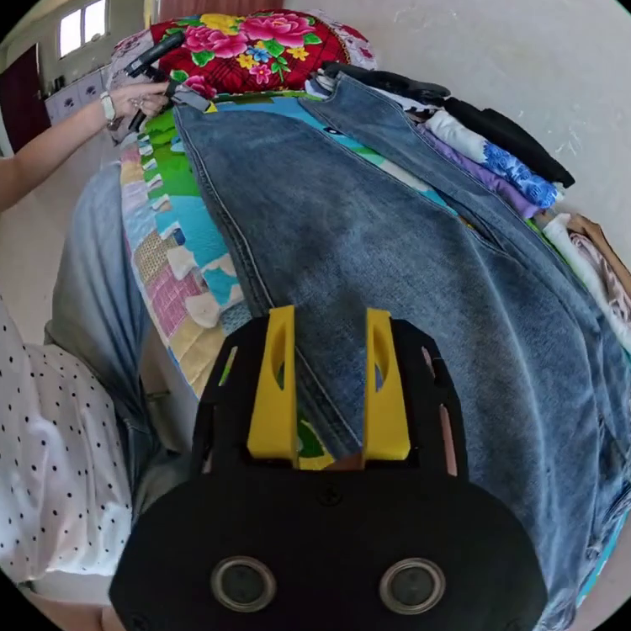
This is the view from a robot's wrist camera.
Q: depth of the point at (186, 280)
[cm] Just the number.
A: 22.1
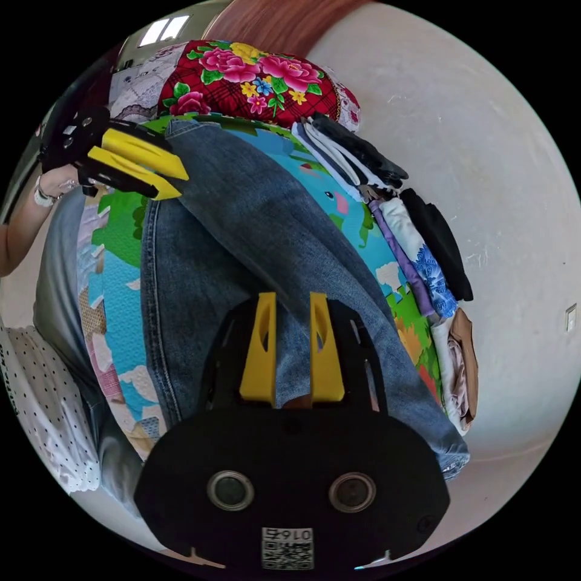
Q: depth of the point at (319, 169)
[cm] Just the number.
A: 42.4
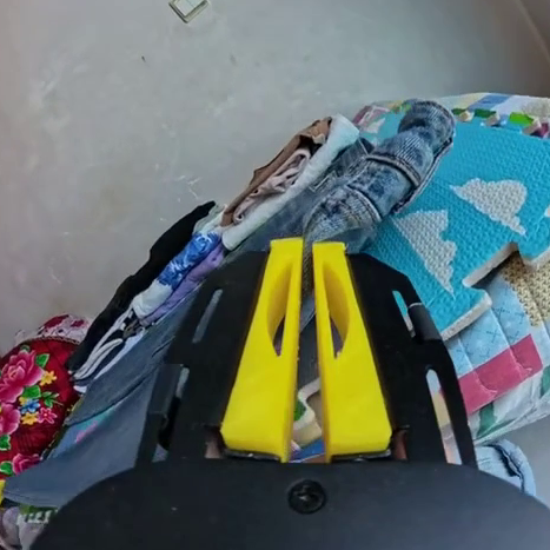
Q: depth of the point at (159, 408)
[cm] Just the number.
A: 6.9
